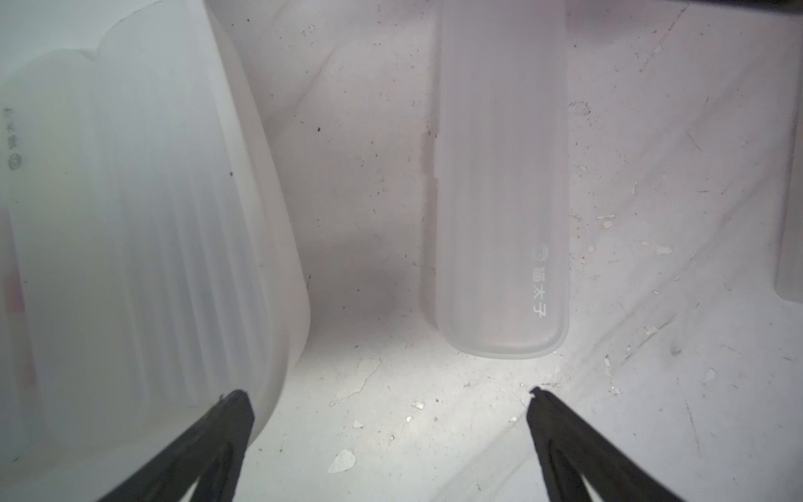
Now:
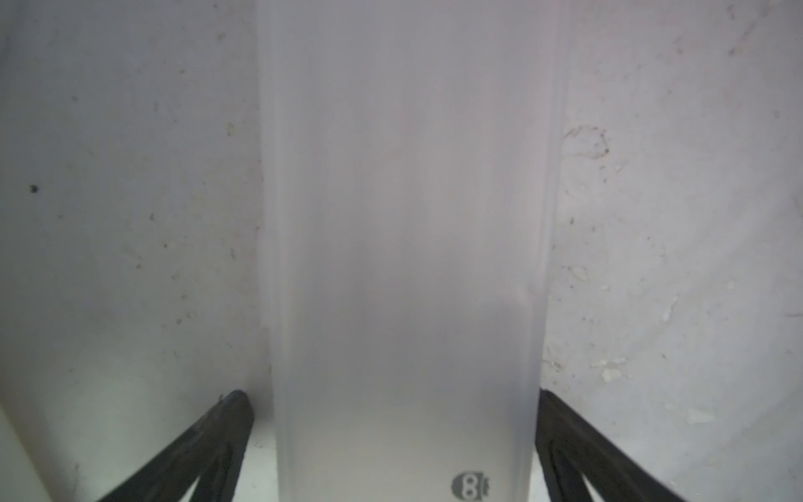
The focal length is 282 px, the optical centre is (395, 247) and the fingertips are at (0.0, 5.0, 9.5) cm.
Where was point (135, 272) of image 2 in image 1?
[360, 169]
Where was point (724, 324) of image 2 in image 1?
[665, 196]
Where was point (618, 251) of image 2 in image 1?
[602, 158]
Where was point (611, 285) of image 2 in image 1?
[601, 175]
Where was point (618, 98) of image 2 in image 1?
[591, 89]
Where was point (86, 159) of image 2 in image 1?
[345, 116]
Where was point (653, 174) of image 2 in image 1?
[613, 122]
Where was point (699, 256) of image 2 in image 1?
[644, 161]
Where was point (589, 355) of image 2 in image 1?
[594, 212]
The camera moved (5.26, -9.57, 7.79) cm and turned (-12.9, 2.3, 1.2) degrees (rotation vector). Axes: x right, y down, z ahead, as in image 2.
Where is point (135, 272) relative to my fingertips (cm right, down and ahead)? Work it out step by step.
Match in image 1: (360, 169)
Lens distortion: small
Corrected for the turn = (360, 169) rotated by (12.9, -2.3, -1.2) degrees = (342, 95)
Shift in x = 342 - 135 = 207 px
Pixels from centre = 342 - 395 = -53 px
Depth = (focal length × move right - pixels from centre × move ahead) / shift = (282 × 5.26 - (-53) × 7.79) / 207 = (1483.32 - (-412.87)) / 207 = 1896.19 / 207 = 9.2 cm
Right of the camera = (x - centre x) × depth / focal length = (135 - 395) × 9.2 / 282 = -8.5 cm
Down from the camera = (y - centre y) × depth / focal length = (272 - 247) × 9.2 / 282 = 0.8 cm
Offset = (right, down, depth) - fingertips = (-8.5, 0.8, 9.2) - (0.0, 5.0, 9.5) = (-8.5, -4.2, -0.3) cm
If I closed now, would that point be between the fingertips? no
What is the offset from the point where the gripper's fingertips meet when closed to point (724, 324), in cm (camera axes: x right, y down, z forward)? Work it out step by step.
Match in image 1: (665, 196)
Lens distortion: small
Corrected for the turn = (665, 196) rotated by (12.9, -2.3, -1.2) degrees = (660, 124)
Shift in y = 124 - 324 = -200 px
Pixels from centre = 124 - 247 = -123 px
Depth = (focal length × move down - pixels from centre × move ahead) / shift = (282 × (-9.57) - (-123) × 7.79) / (-200) = (-2698.74 - (-958.17)) / (-200) = -1740.57 / (-200) = 8.7 cm
Right of the camera ≈ 10.2 cm
Down from the camera ≈ 2.2 cm
Offset = (right, down, depth) - fingertips = (10.2, 2.2, 8.7) - (0.0, 5.0, 9.5) = (10.2, -2.8, -0.8) cm
If I closed now, would that point be between the fingertips? no
